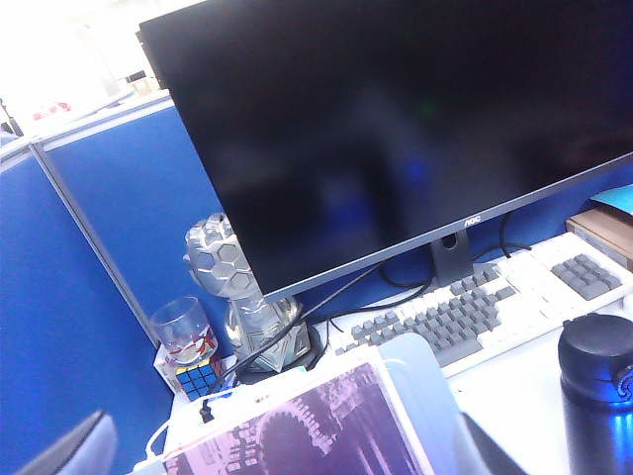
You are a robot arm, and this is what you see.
- Which way and how far, on each of its three axes, should the hand travel to reach the purple book, in inches? Round it. Number only. Use signs: + is right and up and forward.
= (+1, -7, +5)
- Does the bottle lie on the left-hand or right-hand side of the gripper?
= right
- Determine if the end effector, advanced 6 inches along its pointing direction, would still be short of the bottle. True or false?
= true
